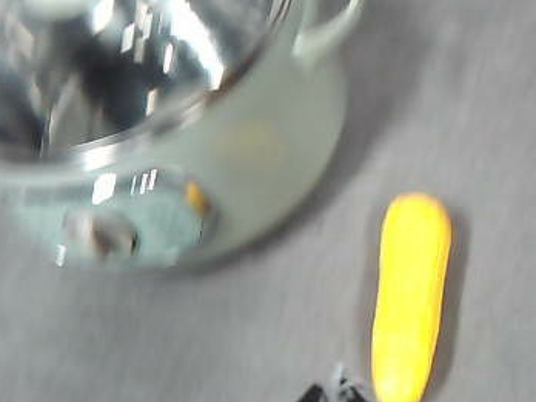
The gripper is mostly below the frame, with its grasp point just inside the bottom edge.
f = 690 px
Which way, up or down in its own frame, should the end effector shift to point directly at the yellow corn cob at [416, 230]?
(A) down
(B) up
A
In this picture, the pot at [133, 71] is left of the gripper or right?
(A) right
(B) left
B
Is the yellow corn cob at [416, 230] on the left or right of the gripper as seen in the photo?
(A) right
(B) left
A
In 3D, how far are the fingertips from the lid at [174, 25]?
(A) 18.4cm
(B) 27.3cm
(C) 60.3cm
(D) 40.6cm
D
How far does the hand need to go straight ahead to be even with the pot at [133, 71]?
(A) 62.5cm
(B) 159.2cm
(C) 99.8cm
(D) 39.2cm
D
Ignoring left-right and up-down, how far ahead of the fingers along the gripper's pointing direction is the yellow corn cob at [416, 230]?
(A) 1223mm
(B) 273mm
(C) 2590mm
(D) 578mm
B
